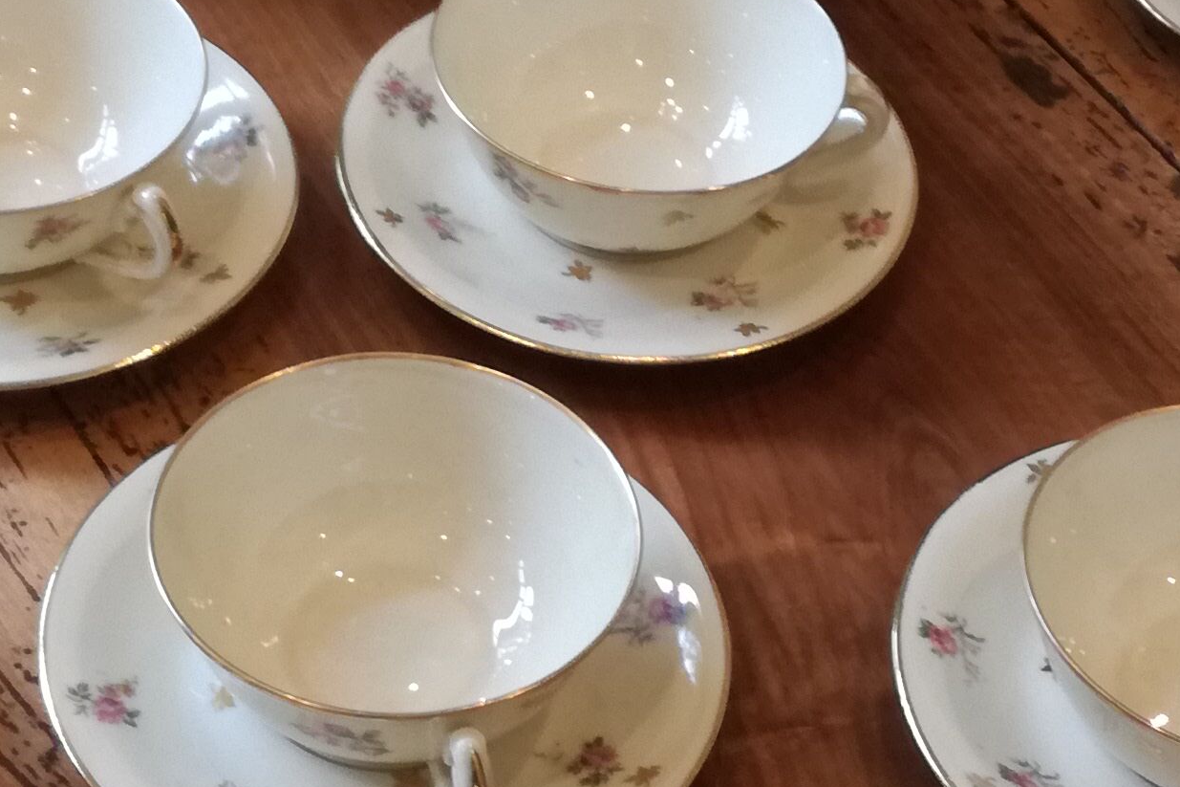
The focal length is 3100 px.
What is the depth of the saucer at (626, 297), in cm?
78.3
